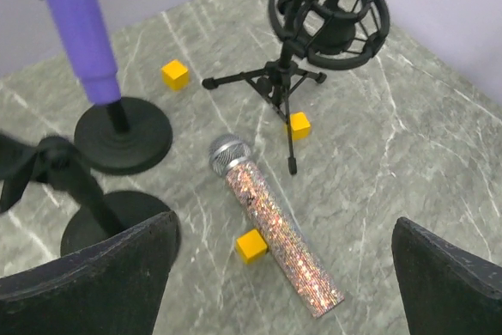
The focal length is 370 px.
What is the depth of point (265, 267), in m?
0.410
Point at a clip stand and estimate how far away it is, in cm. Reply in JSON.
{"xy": [48, 163], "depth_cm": 23.1}
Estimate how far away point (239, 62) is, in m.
0.552
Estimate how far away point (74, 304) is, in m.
0.081
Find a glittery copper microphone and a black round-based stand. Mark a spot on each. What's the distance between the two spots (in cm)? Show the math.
Glittery copper microphone: pixel (232, 163), depth ≈ 41.8 cm
Black round-based stand: pixel (123, 130), depth ≈ 43.4 cm
Offset across the image ≈ 13.6 cm
Depth offset = 43.4 − 41.8 = 1.6 cm
Total distance = √(offset across the image² + depth offset²) = √(13.6² + 1.6²) = 13.7 cm
